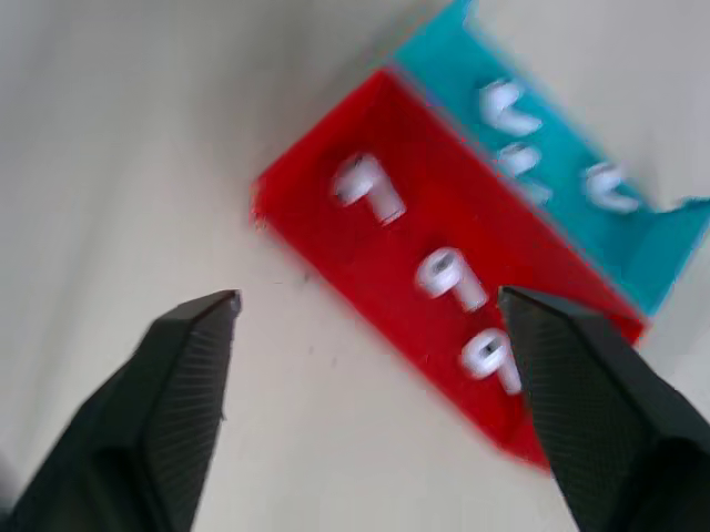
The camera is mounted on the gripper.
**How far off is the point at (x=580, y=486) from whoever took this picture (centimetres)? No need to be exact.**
That's 7 centimetres.

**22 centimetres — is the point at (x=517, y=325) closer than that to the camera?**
Yes.

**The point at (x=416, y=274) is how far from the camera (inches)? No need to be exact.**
8 inches, roughly.

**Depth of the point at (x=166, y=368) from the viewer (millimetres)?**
The camera is 66 millimetres from the point at (x=166, y=368).

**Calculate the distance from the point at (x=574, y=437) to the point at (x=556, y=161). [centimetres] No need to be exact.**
It comes to 19 centimetres.

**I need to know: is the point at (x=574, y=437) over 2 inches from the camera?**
Yes.

